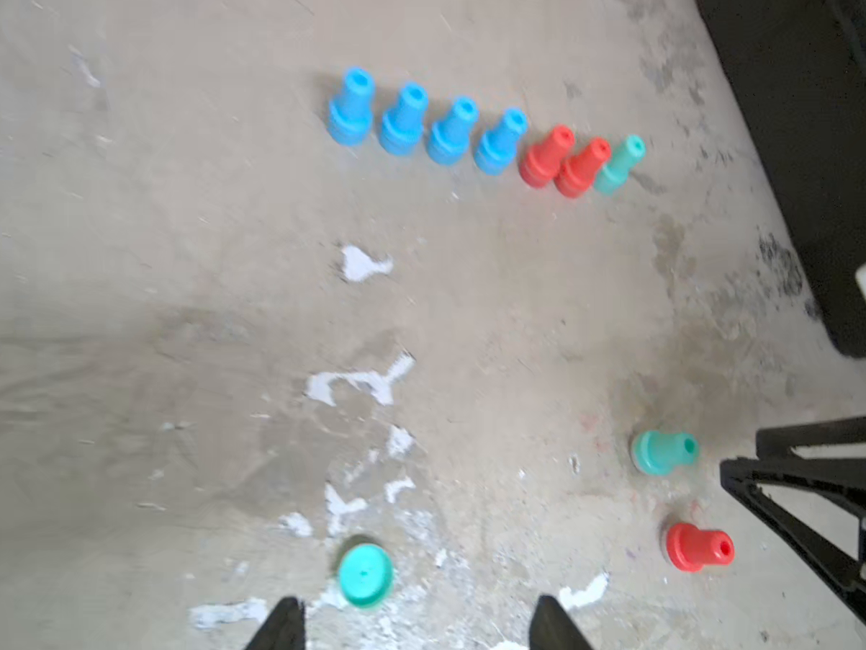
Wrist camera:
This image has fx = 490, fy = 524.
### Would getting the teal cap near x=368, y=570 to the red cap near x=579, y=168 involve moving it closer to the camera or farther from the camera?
Farther.

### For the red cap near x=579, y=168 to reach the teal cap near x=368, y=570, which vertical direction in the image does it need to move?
Down.

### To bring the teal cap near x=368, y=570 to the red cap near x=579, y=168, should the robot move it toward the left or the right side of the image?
Right.

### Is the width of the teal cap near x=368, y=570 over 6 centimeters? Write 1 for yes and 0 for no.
0

